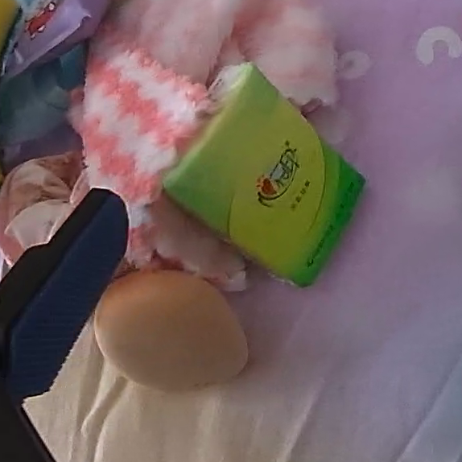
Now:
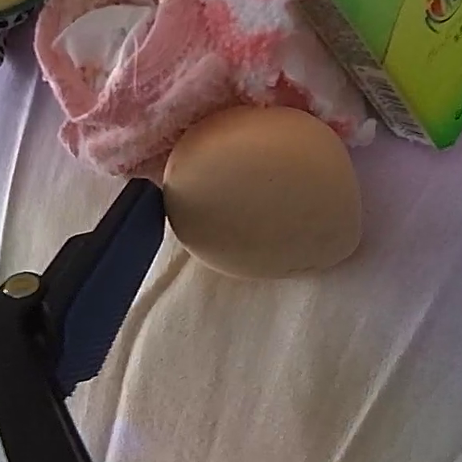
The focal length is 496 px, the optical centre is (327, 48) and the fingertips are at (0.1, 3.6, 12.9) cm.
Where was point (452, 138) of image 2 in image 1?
[310, 280]
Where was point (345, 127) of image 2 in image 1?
[217, 280]
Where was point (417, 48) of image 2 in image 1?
[256, 223]
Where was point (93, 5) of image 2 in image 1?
[30, 200]
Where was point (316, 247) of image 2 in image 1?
[206, 369]
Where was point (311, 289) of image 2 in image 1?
[218, 398]
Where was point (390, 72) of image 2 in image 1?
[238, 241]
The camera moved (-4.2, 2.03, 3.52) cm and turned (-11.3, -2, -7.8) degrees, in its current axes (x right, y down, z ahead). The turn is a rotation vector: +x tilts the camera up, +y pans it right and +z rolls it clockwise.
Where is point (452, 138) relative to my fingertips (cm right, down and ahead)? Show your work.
Same point in image 1: (310, 280)
Lens distortion: large, but it has little effect on this depth
Without the rotation = (310, 280) rotated by (11.3, 2, 7.8) degrees = (305, 167)
Shift in x = 305 - 452 = -147 px
Pixels from centre = 305 - 327 = -22 px
Depth = (focal length × move right - pixels from centre × move ahead) / shift = (496 × (-4.2) - (-22) × 3.52) / (-147) = (-2083.2 - (-77.44)) / (-147) = -2005.76 / (-147) = 13.6 cm
Right of the camera ≈ 3.5 cm
Down from the camera ≈ 2.6 cm
From the fingertips = (right, down, depth) - fingertips = (3.5, 2.6, 13.6) - (0.1, 3.6, 12.9) = (3.4, -1.0, 0.7) cm
Between the fingers? maybe
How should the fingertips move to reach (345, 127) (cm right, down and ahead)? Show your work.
Same point in image 1: (217, 280)
Lens distortion: too large to triangulate
Depth ≈ 11.7 cm
Right of the camera = (x - centre x) × depth / focal length = (345 - 327) × 11.7 / 496 = 0.4 cm
Down from the camera = (y - centre y) × depth / focal length = (127 - 48) × 11.7 / 496 = 1.9 cm
From the fingertips = (right, down, depth) - fingertips = (0.4, 1.9, 11.7) - (0.1, 3.6, 12.9) = (0.3, -1.7, -1.2) cm
Between the fingers? no
